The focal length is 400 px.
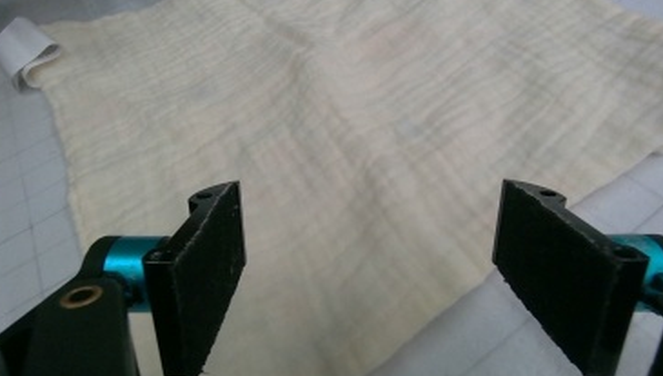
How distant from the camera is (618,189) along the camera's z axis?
149 mm

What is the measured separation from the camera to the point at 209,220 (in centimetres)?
8.4

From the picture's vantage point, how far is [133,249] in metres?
0.074

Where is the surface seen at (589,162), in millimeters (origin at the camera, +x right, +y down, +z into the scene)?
(103, -10, 158)

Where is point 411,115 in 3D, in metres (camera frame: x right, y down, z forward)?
(0.037, -0.034, 0.186)

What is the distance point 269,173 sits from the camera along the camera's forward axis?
17.7 cm

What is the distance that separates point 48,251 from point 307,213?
116 mm

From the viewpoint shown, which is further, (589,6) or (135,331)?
(589,6)

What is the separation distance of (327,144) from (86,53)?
0.196 meters

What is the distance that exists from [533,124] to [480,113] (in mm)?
23

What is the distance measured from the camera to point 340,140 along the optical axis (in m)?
0.182

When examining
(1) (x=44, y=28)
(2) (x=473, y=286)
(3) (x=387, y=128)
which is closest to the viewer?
(2) (x=473, y=286)

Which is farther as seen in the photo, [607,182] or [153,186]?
[153,186]

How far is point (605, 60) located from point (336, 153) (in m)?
0.137

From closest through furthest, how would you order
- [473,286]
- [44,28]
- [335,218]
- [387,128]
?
[473,286] < [335,218] < [387,128] < [44,28]

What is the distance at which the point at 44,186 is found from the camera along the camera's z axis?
19.5cm

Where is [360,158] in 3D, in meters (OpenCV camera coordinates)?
(0.013, -0.013, 0.174)

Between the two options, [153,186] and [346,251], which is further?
[153,186]

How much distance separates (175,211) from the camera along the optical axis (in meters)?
0.173

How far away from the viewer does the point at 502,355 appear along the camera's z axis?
12.1cm

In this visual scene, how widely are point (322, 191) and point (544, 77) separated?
0.120 metres

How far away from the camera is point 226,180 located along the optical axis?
0.586 ft

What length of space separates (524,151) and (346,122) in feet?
0.259
